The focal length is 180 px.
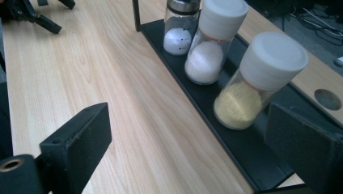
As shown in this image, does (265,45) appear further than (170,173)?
No

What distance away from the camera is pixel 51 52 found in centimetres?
35.6

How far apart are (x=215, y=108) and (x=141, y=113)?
0.122m

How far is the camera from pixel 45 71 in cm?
32.9

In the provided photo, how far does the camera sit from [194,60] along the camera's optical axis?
0.957 ft

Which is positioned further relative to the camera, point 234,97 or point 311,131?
point 234,97

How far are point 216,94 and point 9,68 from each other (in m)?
0.389

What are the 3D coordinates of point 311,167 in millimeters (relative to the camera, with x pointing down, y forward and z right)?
(27, 68, 54)

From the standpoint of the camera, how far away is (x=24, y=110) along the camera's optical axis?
0.284 meters

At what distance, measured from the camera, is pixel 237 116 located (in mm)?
254

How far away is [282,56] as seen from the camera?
0.176m

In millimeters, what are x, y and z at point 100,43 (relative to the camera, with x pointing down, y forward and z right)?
(-115, 380, -153)

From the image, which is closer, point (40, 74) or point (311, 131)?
point (311, 131)

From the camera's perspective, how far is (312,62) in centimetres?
40.5

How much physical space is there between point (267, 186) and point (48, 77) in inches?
15.84

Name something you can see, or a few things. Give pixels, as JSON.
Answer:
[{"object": "metal-capped glass shaker", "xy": [181, 30]}]

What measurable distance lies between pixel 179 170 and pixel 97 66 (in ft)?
0.808

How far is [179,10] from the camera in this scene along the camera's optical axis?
28.8cm
